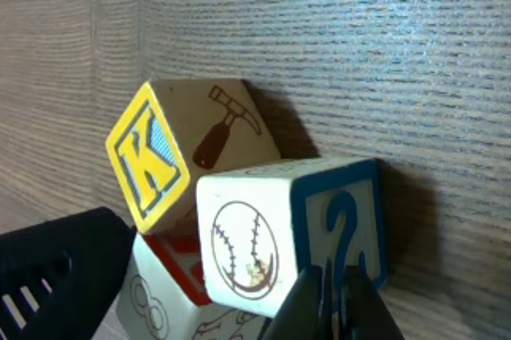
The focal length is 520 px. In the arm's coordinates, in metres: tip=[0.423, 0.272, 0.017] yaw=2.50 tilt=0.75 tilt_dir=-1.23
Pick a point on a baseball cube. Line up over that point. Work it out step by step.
Baseball cube: at (256, 245)
Where the gripper would land: (408, 251)
Gap right in the picture ≈ -0.018 m
Gap up in the picture ≈ 0.005 m
Picture right, in the arm's axes = (cos(yaw), sin(yaw)) = (cos(2.50), sin(2.50)) = (-0.801, 0.598)
Picture up, in the arm's axes = (-sin(yaw), cos(yaw)) = (-0.598, -0.801)
Move = gap right * picture right + gap up * picture up = -0.018 * (-0.801, 0.598) + 0.005 * (-0.598, -0.801) = (0.011, -0.015) m
Goal = tip + move = (0.423, 0.272) + (0.011, -0.015) = (0.434, 0.257) m
Distance to move = sqrt(0.011^2 + (-0.015)^2) = 0.019 m
Lined up before the move (within 0.02 m)? 0.019 < 0.02, so yes
